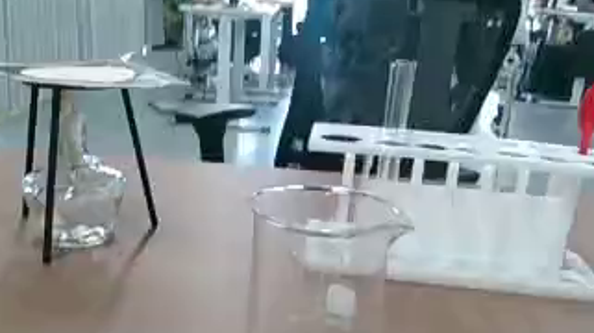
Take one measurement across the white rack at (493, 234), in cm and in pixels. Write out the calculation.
True size ≈ 11.0 cm
Edge pixels: (458, 284), (474, 135)
Apparent size = √((474 - 458)² + (284 - 135)²) = 150 px
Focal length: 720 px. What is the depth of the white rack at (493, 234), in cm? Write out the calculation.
Depth = focal length × true size / apparent size = 720 × 11.0 / 150 = 52.8 cm
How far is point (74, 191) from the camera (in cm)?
53.8
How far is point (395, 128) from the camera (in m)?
0.53
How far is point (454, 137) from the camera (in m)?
0.54
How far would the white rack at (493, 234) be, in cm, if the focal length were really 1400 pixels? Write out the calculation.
Depth = focal length × true size / apparent size = 1400 × 11.0 / 150 = 102.7 cm
